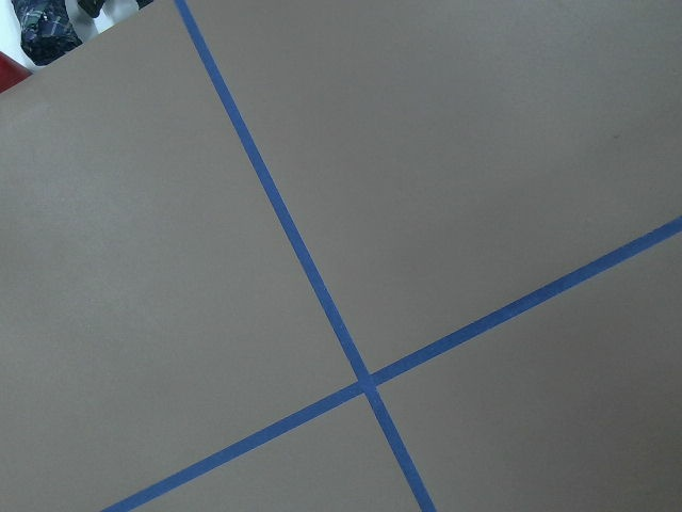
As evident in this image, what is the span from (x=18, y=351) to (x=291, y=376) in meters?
0.25

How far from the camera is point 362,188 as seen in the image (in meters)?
0.41

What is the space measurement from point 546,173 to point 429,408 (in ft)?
0.67

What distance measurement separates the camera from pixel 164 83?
0.45 m

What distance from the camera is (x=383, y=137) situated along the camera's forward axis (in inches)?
16.23

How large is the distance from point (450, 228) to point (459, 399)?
13.1cm

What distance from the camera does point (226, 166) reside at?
43.1 cm

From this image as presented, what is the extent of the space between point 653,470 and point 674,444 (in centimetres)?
2.4

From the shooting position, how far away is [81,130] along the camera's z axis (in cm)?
45.8

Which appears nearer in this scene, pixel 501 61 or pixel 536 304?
pixel 536 304

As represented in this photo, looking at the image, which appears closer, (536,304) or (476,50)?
(536,304)

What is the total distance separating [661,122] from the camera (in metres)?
0.38

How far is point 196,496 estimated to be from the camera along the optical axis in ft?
1.30

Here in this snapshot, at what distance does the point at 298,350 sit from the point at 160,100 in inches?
10.15

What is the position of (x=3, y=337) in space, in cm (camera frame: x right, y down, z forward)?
(-30.2, 7.0, 44.1)

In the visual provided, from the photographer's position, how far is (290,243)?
1.352ft

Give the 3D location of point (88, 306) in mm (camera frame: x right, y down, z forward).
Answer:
(-220, 42, 432)

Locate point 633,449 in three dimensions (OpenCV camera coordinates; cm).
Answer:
(20.8, 13.6, 35.2)

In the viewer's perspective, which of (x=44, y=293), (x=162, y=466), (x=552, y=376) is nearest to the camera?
(x=552, y=376)

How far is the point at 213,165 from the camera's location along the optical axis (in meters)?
0.43

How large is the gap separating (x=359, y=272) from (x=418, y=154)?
0.11 metres

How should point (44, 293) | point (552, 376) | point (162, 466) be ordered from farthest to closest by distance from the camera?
1. point (44, 293)
2. point (162, 466)
3. point (552, 376)

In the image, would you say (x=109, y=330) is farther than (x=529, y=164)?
Yes
